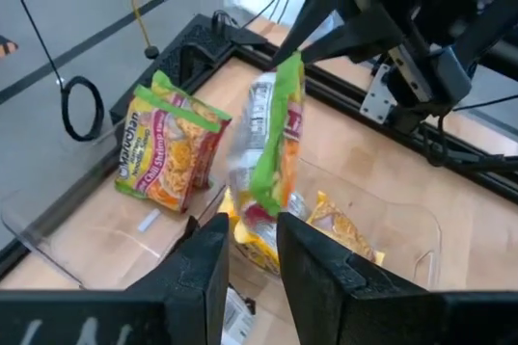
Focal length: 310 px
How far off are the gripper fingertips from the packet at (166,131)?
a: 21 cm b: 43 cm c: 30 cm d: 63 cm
c

